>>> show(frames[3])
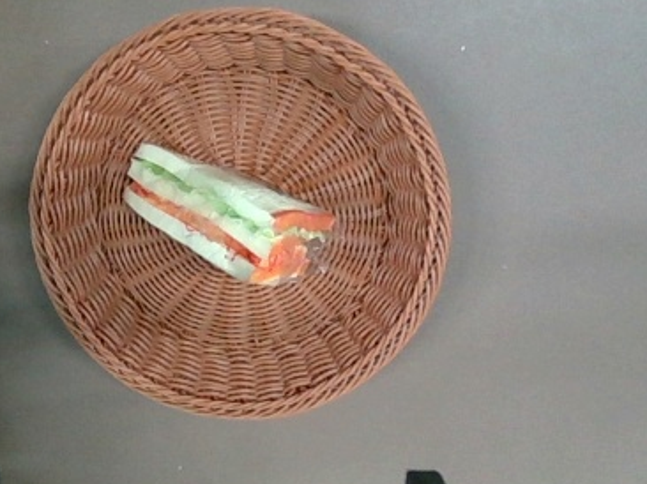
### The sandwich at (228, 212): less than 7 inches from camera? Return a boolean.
False

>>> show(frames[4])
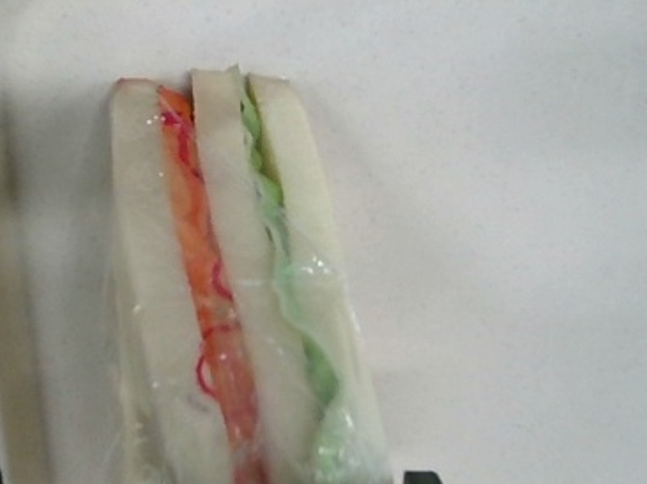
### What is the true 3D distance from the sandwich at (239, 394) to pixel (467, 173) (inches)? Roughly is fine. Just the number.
4

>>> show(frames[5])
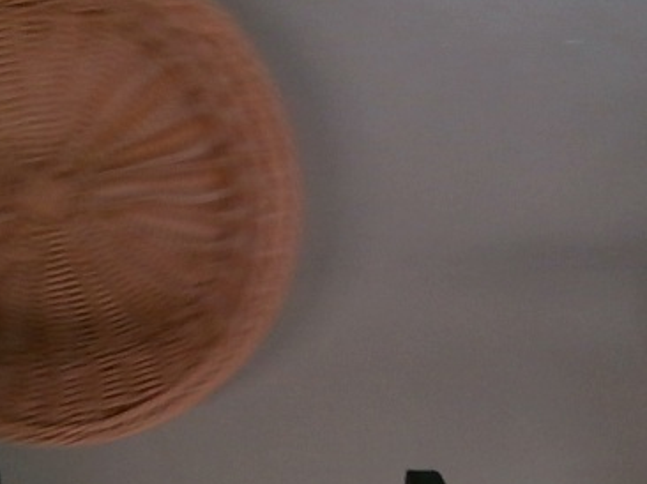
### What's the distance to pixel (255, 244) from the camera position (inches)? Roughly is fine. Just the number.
16

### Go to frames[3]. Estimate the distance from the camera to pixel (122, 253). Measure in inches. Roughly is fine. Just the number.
21

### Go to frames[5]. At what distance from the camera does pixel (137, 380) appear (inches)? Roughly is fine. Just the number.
16

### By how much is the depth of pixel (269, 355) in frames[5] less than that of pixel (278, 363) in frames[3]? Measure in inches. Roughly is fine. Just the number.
3

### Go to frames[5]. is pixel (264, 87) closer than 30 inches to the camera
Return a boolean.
True

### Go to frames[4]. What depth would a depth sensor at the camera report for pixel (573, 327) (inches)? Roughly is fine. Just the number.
9

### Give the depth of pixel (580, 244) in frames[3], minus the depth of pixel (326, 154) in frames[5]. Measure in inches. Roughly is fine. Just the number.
5

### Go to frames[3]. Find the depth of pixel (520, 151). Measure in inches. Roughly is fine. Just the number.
21

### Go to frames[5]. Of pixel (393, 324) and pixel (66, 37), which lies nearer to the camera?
pixel (66, 37)

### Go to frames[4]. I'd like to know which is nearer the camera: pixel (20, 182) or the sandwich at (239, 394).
sandwich at (239, 394)

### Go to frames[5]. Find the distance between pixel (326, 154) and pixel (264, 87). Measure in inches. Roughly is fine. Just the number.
3

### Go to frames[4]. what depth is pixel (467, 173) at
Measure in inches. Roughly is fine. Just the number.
8

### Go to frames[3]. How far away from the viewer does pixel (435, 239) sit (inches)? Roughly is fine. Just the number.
19

